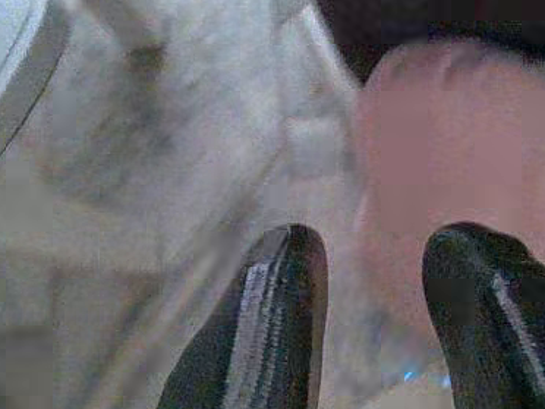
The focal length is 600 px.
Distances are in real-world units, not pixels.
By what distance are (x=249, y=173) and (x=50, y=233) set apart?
27.0cm

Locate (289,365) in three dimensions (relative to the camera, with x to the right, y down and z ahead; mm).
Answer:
(2, 17, 64)

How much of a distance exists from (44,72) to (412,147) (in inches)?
8.07

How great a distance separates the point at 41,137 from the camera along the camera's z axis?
74.2 centimetres

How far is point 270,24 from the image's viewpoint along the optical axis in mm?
711

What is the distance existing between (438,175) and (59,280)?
507mm

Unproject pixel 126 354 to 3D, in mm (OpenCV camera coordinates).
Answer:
(-158, 164, 672)

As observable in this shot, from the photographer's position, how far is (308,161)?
665 mm

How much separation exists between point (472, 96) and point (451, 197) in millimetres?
63

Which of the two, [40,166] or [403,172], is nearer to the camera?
[403,172]

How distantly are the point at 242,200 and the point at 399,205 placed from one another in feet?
1.04

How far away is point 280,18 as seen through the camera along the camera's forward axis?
71.0 centimetres

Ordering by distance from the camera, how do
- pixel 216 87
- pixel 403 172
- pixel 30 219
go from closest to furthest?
pixel 403 172, pixel 30 219, pixel 216 87

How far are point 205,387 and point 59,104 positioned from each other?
73.9 cm

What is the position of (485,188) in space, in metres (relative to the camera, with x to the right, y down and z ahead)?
(0.127, -0.010, 0.344)

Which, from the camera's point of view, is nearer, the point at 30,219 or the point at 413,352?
the point at 30,219

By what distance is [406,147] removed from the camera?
351 millimetres

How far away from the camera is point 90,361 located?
68.4cm

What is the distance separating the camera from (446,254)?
92mm

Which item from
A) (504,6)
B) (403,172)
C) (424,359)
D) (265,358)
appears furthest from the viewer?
(424,359)

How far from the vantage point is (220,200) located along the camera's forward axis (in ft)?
2.22

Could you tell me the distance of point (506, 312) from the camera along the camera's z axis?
6.6cm

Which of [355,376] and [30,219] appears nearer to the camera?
[30,219]
